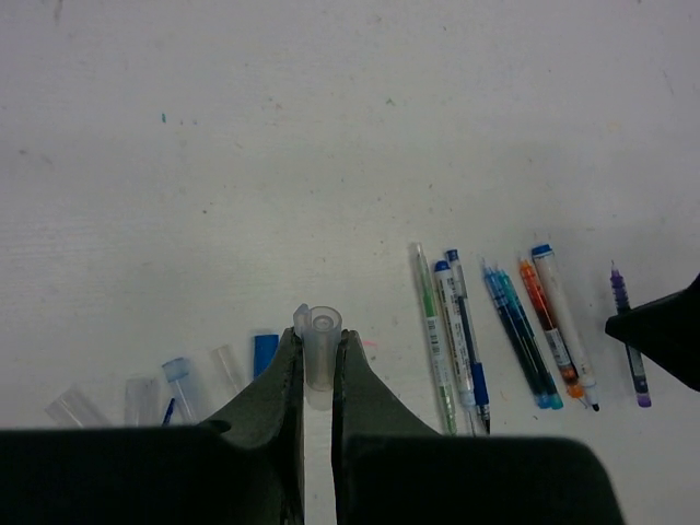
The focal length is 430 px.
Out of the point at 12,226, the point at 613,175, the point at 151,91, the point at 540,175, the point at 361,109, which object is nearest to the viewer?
the point at 12,226

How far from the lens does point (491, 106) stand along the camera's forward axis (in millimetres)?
353

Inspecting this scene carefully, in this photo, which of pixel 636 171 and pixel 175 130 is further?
pixel 636 171

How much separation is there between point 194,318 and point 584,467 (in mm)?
252

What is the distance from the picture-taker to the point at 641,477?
13.78 inches

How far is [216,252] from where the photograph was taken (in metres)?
0.265

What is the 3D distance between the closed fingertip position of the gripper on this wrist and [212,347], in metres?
0.136

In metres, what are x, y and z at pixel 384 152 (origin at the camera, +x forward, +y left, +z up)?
(0.314, -0.020, 0.083)

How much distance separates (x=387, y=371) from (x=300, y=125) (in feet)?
0.590

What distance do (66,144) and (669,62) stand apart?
1.801 ft

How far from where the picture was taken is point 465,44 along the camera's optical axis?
0.353m

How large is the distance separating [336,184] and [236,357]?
0.133m

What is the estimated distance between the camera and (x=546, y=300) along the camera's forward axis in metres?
0.338

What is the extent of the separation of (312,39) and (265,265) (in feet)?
0.556

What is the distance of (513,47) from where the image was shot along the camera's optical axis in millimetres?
370

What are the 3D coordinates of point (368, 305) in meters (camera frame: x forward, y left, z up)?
(0.293, -0.008, -0.027)

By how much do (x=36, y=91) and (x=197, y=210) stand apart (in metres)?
0.112

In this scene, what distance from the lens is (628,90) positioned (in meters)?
0.411

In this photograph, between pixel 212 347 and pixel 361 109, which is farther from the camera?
pixel 361 109

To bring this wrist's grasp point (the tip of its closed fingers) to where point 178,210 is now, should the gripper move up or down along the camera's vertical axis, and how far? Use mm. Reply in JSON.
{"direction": "up", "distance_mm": 58}

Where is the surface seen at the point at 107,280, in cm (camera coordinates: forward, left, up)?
(24.4, 14.4, -0.9)

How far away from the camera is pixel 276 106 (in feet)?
0.957

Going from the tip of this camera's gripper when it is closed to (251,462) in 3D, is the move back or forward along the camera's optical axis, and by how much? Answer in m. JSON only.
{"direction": "back", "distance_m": 0.105}

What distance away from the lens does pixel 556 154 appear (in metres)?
0.368

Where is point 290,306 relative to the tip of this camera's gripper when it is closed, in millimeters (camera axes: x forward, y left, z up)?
(127, 35, -2)

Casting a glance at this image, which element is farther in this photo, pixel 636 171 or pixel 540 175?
pixel 636 171

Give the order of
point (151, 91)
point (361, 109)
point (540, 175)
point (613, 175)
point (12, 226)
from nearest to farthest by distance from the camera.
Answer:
point (12, 226) < point (151, 91) < point (361, 109) < point (540, 175) < point (613, 175)
